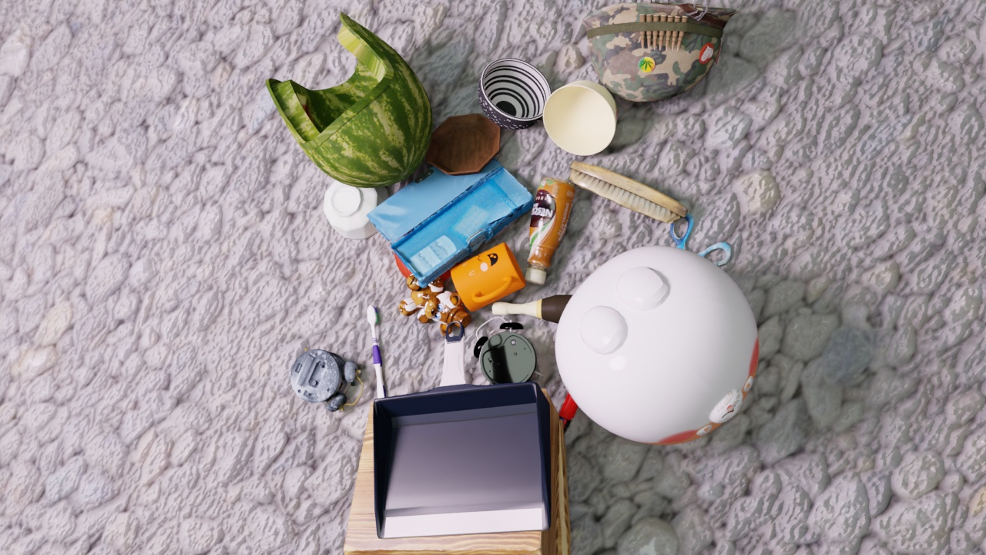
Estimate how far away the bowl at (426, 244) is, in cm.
117.7
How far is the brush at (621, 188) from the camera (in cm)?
110.1
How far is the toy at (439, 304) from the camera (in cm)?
114.5
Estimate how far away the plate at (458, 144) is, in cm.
117.2
